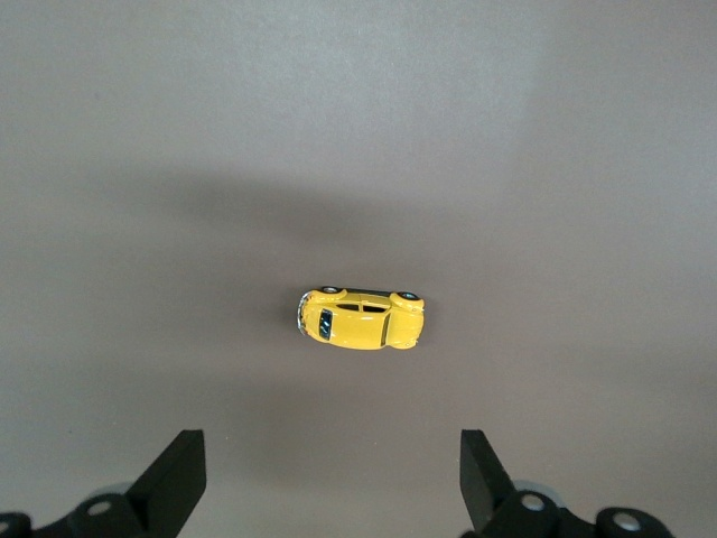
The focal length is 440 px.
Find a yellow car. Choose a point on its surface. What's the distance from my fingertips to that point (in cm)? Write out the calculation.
Where the fingertips would meet: at (334, 438), depth ≈ 16.4 cm
Yellow car: at (340, 316), depth ≈ 35.5 cm
Ahead = object depth − fingertip depth = 35.5 − 16.4 = 19.1 cm
Right of the fingertips ≈ -0.8 cm
Down from the fingertips ≈ -2.7 cm
Distance = √(ahead² + right² + down²) = √(19.1² + (-0.8)² + (-2.7)²) = 19.3 cm
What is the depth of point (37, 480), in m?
0.416
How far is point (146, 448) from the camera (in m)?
0.415
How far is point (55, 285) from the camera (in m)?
0.355
